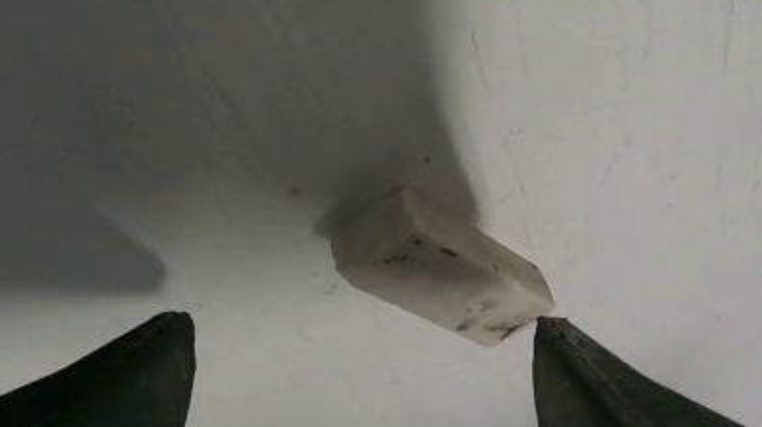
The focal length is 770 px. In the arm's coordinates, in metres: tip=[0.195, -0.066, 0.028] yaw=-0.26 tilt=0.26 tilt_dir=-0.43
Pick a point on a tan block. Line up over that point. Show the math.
Tan block: at (441, 264)
Going straight down, the gripper lands at: (350, 296)
Offset right in the image ≈ 0.019 m
Offset up in the image ≈ 0.007 m
Image right, in the arm's axes = (cos(yaw), sin(yaw)) = (cos(-0.26), sin(-0.26)) = (0.966, -0.257)
Image up, in the arm's axes = (-sin(yaw), cos(yaw)) = (0.257, 0.966)
Move = offset right × image right + offset up × image up = 0.019 × (0.966, -0.257) + 0.007 × (0.257, 0.966) = (0.020, 0.002) m
Goal = tip + move = (0.195, -0.066) + (0.020, 0.002) = (0.215, -0.064) m
Distance to move = √(0.020² + 0.002²) = 0.02010 m
Already lined up (within 0.02 m)? 0.02010 ≥ 0.02, so no
